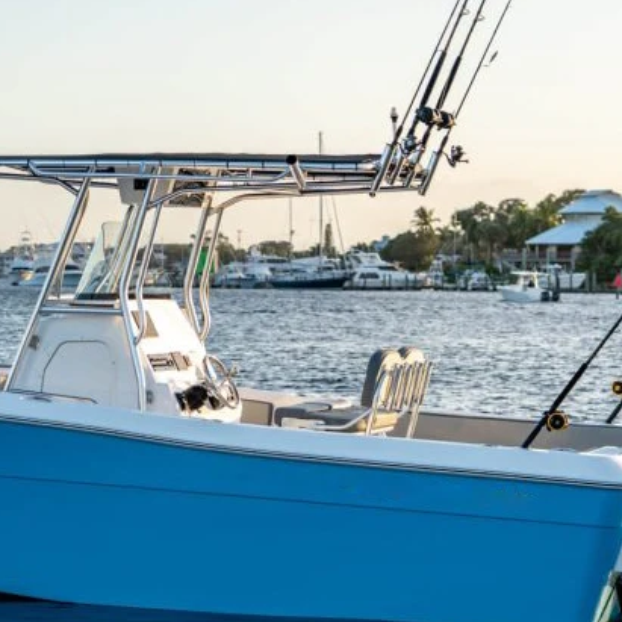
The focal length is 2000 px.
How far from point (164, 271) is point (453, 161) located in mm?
2222

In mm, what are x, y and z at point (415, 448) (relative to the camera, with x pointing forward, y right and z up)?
(11123, 580, -767)

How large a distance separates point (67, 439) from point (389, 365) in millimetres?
2323

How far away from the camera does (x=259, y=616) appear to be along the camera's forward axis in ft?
37.9

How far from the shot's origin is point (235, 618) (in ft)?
38.0

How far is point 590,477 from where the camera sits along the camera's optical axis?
11.0 m

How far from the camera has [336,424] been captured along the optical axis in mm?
12638

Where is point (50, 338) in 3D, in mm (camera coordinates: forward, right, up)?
(12259, -1605, -167)

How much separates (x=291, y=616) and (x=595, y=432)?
122 inches

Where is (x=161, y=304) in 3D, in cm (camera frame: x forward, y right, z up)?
(1267, -95, 4)

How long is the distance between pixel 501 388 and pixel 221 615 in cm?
3833

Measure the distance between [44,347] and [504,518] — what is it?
307 centimetres

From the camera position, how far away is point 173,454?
37.1ft

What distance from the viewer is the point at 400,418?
1326 cm

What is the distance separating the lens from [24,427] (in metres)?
11.5

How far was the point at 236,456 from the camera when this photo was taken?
36.9 feet

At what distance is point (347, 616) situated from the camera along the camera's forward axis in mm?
11496
